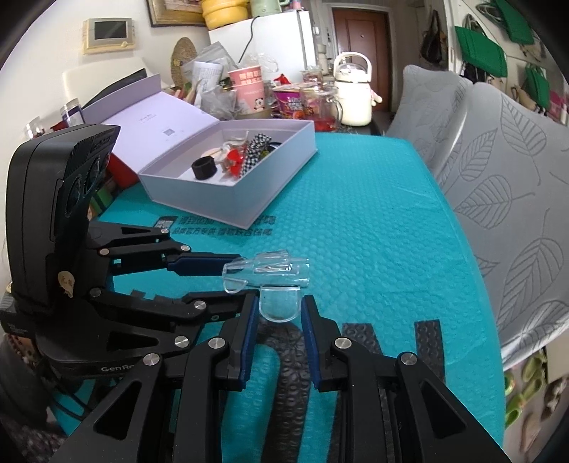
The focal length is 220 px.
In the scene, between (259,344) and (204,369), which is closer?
(204,369)

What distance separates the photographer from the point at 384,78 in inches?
100.66

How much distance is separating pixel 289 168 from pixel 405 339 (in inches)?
9.95

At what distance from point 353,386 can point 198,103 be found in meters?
0.596

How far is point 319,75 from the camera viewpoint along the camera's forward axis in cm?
64.1

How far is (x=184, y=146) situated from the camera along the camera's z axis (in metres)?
0.361

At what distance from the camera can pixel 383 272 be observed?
7.15 inches

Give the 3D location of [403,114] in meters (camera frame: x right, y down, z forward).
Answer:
(0.478, -0.494, 0.638)

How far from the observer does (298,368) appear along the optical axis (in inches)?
5.49

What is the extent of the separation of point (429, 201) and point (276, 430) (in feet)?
0.951

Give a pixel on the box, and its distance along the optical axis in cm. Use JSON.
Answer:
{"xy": [221, 199], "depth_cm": 23.2}

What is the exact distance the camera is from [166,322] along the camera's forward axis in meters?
0.096

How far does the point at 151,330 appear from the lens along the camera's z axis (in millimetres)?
86

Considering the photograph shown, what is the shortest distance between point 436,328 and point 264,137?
320 millimetres

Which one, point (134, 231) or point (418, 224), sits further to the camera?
point (418, 224)

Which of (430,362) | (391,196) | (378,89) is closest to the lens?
(430,362)

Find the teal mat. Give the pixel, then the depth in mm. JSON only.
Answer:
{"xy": [373, 220], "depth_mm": 226}

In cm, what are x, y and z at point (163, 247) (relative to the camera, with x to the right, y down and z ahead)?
(-8.3, 0.3, 14.1)

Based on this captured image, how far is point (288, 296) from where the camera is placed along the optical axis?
0.131 meters
